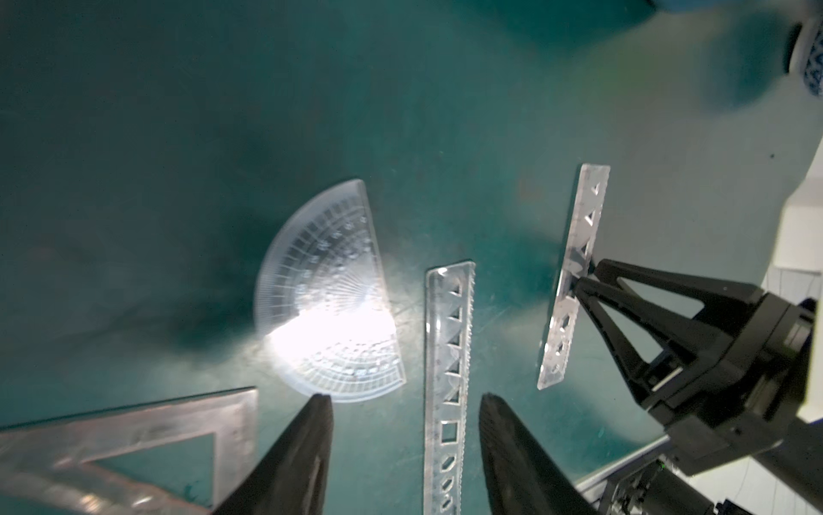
Would a stick that only spans the distance from the camera to the short stencil ruler at x=583, y=224 be long enough to touch the protractor from the camera?
yes
Which of the long stencil ruler at x=449, y=356 or the set square would a ball rolled straight from the camera at constant speed hit first, if aimed at each in turn?
the set square
If a pointer landed on the set square when it was meant for the long stencil ruler at x=449, y=356, which direction would correct it, left or right?
right
Suppose the image is mirrored top-to-bottom; is the set square then positioned lower in it than the protractor?
no
To push the set square toward the gripper, which side of it should your hand go on, right or left, as seen from the camera?
left
To drag the long stencil ruler at x=449, y=356 away from the short stencil ruler at x=583, y=224, should I pull it rightward in the picture?
no
